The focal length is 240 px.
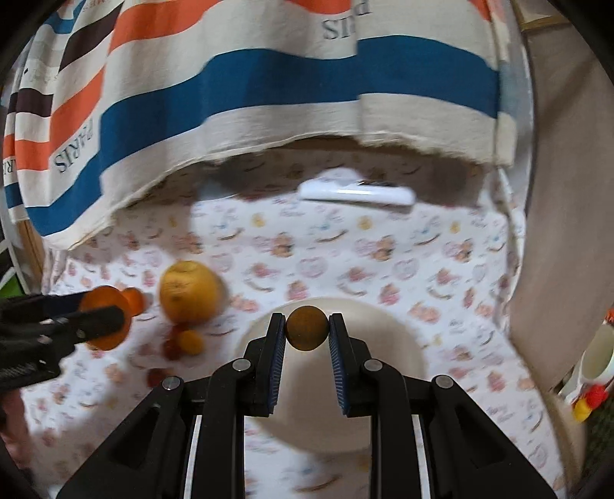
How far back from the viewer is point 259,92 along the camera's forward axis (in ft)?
0.60

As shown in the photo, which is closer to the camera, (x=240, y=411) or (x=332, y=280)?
(x=240, y=411)

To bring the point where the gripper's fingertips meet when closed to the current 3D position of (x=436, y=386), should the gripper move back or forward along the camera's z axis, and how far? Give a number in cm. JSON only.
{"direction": "back", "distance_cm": 6.5}

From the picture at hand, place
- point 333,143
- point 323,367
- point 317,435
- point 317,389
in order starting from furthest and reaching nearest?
point 333,143 > point 323,367 > point 317,389 > point 317,435

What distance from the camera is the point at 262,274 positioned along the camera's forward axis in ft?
1.08

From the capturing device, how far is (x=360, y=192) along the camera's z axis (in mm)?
260

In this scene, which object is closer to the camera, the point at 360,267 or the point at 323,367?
the point at 323,367

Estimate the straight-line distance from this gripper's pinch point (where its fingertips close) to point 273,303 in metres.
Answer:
0.21

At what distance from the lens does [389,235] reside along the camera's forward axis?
0.945 ft

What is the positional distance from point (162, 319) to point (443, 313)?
411 mm

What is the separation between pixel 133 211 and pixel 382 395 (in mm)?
405

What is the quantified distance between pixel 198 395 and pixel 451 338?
0.34 m

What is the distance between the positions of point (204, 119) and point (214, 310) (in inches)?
9.30

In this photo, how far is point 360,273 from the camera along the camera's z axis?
0.32 metres

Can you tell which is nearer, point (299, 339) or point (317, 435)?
point (299, 339)

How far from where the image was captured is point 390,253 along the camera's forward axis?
0.30 meters

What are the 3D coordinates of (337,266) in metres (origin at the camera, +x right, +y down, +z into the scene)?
(0.041, 0.010, 0.315)

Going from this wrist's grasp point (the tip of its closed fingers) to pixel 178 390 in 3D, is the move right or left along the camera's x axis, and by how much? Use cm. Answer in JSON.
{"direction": "left", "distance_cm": 4.5}

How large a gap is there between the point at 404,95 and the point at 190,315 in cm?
33.5

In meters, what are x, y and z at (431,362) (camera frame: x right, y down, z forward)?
(0.158, 0.132, 0.247)

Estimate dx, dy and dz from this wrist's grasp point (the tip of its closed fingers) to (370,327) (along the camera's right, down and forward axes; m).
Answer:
(0.075, 0.047, 0.139)

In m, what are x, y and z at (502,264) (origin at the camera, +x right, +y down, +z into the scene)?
(0.313, 0.009, 0.282)

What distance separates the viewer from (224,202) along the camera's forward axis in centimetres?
28.8

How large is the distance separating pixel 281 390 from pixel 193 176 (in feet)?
0.95

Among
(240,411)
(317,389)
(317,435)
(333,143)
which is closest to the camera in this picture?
(240,411)

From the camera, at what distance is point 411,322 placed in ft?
1.01

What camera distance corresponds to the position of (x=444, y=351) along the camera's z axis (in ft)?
0.89
